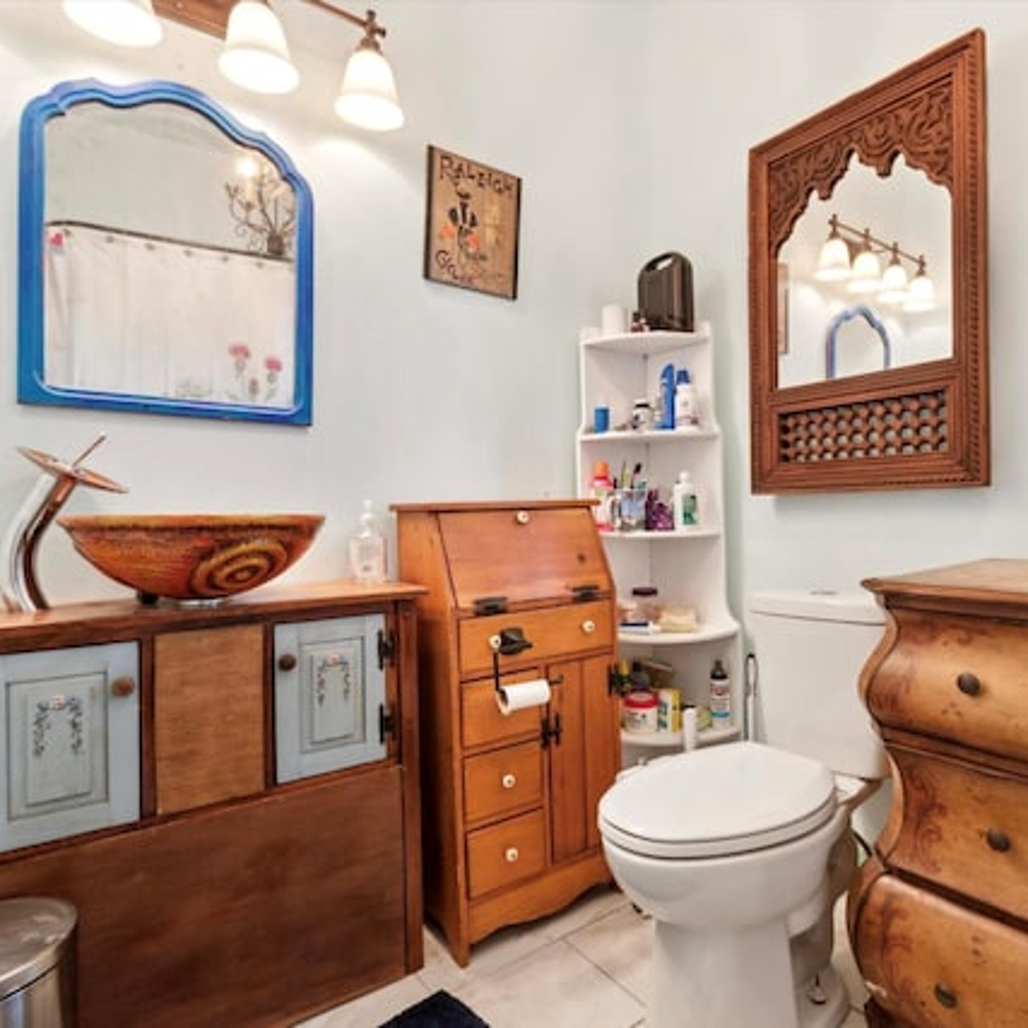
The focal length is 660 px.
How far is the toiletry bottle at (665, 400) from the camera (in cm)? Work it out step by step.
Opposite edges: (669, 362), (666, 429)
Physical size ≈ 23.3 cm
Size in pixels = sqrt((669 - 666)^2 + (429 - 362)^2) = 67 px
Depth = focal length * physical size / size in pixels = 660 * 23.3 / 67 = 229.5 cm
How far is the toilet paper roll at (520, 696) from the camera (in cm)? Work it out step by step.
Opposite edges: (496, 700), (550, 686)
Physical size ≈ 13.9 cm
Size in pixels = sqrt((550 - 496)^2 + (700 - 686)^2) = 56 px
Depth = focal length * physical size / size in pixels = 660 * 13.9 / 56 = 163.8 cm
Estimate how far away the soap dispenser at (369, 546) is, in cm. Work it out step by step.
Opposite edges: (365, 500), (368, 583)
Physical size ≈ 22.4 cm
Size in pixels = sqrt((368 - 365)^2 + (583 - 500)^2) = 83 px
Depth = focal length * physical size / size in pixels = 660 * 22.4 / 83 = 178.1 cm
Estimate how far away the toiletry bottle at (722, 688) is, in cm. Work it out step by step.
Opposite edges: (720, 659), (720, 727)
Physical size ≈ 22.4 cm
Size in pixels = 727 - 659 = 68 px
Depth = focal length * physical size / size in pixels = 660 * 22.4 / 68 = 217.4 cm
